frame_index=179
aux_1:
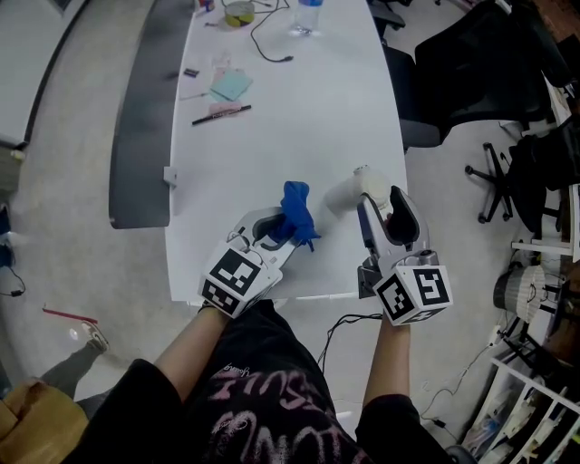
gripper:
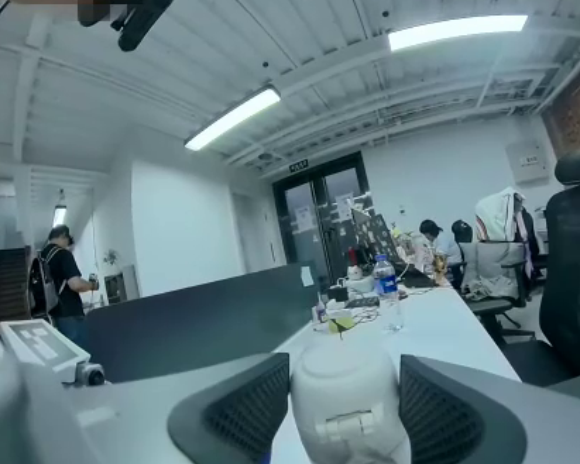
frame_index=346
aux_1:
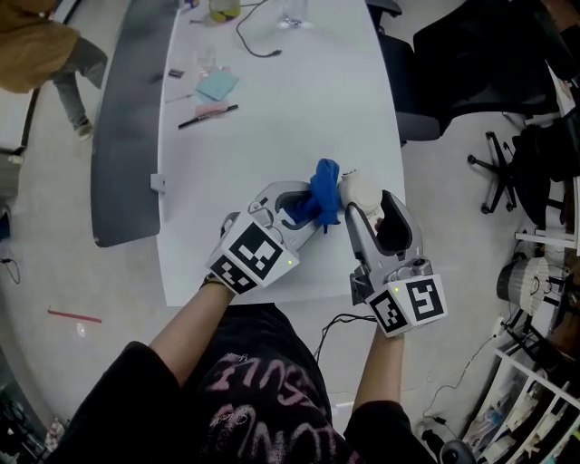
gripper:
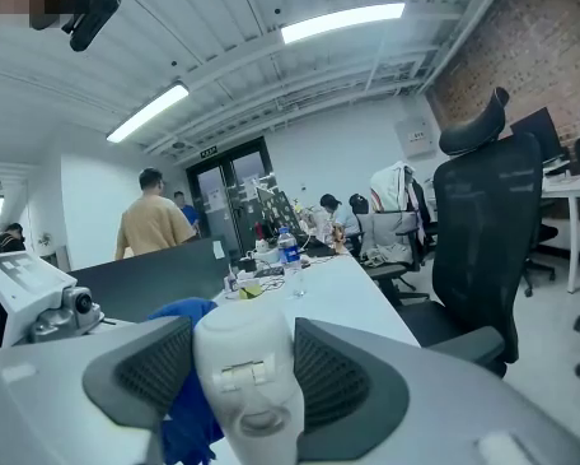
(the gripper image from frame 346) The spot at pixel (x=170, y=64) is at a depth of 135 centimetres.
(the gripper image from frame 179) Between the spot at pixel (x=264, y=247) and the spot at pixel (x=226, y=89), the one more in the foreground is the spot at pixel (x=226, y=89).
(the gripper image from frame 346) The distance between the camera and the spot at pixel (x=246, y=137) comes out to 345 centimetres.
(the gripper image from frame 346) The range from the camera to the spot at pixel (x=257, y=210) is 366 centimetres.
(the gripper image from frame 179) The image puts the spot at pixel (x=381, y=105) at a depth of 229 centimetres.
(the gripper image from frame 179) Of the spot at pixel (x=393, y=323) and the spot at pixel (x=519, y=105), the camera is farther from the spot at pixel (x=519, y=105).
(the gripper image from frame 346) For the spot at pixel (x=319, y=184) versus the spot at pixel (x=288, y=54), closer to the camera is the spot at pixel (x=288, y=54).
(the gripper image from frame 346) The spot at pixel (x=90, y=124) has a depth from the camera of 145 centimetres.
